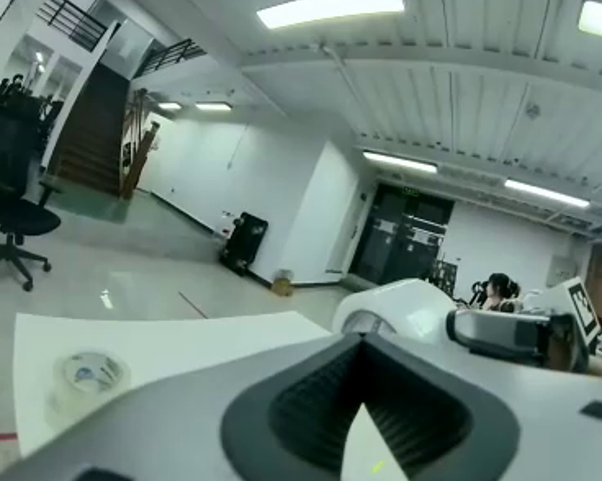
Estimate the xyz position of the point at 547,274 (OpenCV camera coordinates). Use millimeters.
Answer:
(3622, 639, 2558)

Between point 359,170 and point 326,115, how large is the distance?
1.168 meters

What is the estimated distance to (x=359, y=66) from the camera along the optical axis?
200.2cm

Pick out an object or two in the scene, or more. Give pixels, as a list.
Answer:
- clear roll (89,375)

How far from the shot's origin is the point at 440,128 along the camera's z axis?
2358mm

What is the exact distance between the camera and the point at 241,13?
73.27 inches

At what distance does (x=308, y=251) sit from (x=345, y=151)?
1.573 metres

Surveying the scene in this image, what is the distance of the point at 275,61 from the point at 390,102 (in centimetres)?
132.4

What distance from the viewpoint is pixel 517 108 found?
1.433 metres

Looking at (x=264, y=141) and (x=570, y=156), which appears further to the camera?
(x=264, y=141)

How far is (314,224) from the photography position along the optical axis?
3487 mm

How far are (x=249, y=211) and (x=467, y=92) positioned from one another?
3015mm

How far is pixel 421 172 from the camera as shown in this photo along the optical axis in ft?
11.063

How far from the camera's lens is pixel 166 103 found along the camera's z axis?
14.572ft

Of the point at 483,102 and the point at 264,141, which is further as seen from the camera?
the point at 264,141

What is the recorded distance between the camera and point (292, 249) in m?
3.294

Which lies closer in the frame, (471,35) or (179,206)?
(471,35)

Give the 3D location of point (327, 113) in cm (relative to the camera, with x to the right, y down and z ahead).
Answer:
(31.0, -172.0, 308.2)
